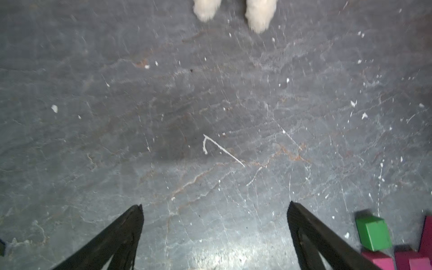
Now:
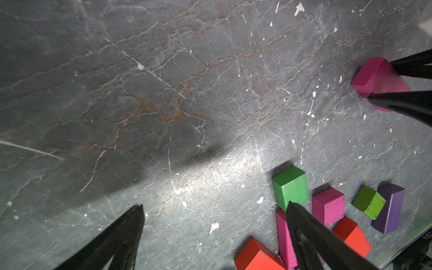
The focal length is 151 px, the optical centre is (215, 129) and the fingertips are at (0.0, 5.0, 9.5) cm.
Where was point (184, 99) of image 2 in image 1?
[301, 150]
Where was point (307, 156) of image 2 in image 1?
[383, 210]
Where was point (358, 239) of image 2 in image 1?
out of view
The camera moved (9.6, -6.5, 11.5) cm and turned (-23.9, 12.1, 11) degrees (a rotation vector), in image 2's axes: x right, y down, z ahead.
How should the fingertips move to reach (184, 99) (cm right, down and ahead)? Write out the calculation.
Same point in image 1: (301, 150)
Lens distortion: small
Corrected for the turn = (301, 150) rotated by (23.9, -12.1, -11) degrees = (262, 73)
Parallax in x = 262 - 184 = 78 px
Pixels from centre = 262 - 215 = 47 px
Depth = (focal length × move right - pixels from centre × move ahead) / parallax = (151 × 9.6 - 47 × 11.5) / 78 = (1449.6 - 540.5) / 78 = 909.1 / 78 = 11.7 cm
Right of the camera = (x - centre x) × depth / focal length = (184 - 215) × 11.7 / 151 = -2.4 cm
Down from the camera = (y - centre y) × depth / focal length = (99 - 129) × 11.7 / 151 = -2.3 cm
From the fingertips = (right, down, depth) - fingertips = (-2.4, -2.3, 11.7) - (0.0, 5.0, 9.5) = (-2.4, -7.3, 2.2) cm
Between the fingers? no
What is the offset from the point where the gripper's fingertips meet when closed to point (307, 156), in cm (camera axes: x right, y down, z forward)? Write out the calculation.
Same point in image 1: (383, 210)
Lens distortion: small, but non-square pixels can throw off triangulation
Estimated depth ≈ 16.3 cm
Right of the camera ≈ 9.9 cm
Down from the camera ≈ 2.7 cm
From the fingertips = (right, down, depth) - fingertips = (9.9, 2.7, 16.3) - (0.0, 5.0, 9.5) = (9.9, -2.3, 6.8) cm
Between the fingers? no
